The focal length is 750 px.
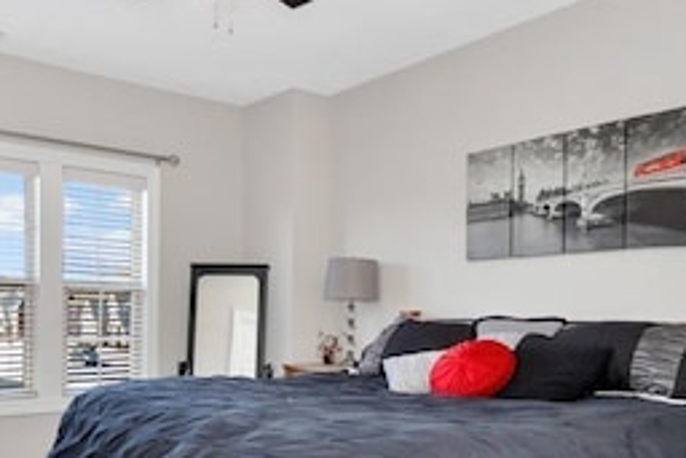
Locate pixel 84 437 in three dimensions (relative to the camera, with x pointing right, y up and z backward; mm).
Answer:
(-981, -795, -2734)

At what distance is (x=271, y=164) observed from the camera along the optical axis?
5.34 m

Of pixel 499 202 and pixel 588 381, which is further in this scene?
pixel 499 202

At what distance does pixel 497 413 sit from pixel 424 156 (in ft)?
7.76

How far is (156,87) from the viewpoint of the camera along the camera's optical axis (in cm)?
519

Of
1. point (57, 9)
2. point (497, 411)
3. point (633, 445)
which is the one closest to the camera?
point (633, 445)

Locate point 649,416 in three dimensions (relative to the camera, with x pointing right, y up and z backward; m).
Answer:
(0.99, -0.62, -2.41)

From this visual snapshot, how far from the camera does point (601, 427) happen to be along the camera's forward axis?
2.21 meters

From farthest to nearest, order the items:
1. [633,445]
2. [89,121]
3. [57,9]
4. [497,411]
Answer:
[89,121] → [57,9] → [497,411] → [633,445]

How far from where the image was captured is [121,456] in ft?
7.85

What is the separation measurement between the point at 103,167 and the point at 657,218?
3.30m

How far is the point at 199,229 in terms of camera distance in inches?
210

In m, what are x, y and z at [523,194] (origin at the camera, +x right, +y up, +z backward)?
(0.93, 0.16, -3.98)

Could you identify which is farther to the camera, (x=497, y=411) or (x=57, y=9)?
(x=57, y=9)

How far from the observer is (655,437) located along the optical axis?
2.28 m

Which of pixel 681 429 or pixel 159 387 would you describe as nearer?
pixel 681 429

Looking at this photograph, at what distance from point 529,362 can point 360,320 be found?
206 cm

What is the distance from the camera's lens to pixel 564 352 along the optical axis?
2.97 meters

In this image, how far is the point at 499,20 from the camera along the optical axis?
4106 millimetres

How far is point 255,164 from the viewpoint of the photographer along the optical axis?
5.48 m

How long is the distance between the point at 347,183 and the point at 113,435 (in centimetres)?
295

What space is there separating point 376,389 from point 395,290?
4.75 feet

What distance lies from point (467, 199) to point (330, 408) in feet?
6.62
